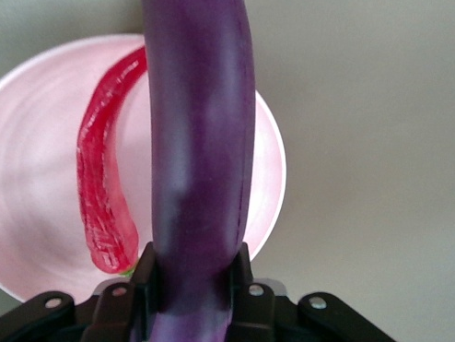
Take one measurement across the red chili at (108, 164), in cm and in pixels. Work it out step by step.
Real span ~ 13.1 cm
Edge pixels: (104, 272), (113, 65)
Span in the image = sqrt((113 - 104)**2 + (272 - 65)**2) = 207 px
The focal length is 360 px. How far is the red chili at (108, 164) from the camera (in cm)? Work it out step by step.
Depth = focal length * real span / span in the image = 360 * 13.1 / 207 = 22.8 cm
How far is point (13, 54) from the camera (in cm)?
20.2
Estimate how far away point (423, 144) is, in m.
0.30
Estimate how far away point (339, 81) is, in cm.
26.2
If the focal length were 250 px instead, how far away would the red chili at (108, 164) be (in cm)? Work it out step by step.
Depth = focal length * real span / span in the image = 250 * 13.1 / 207 = 15.8 cm
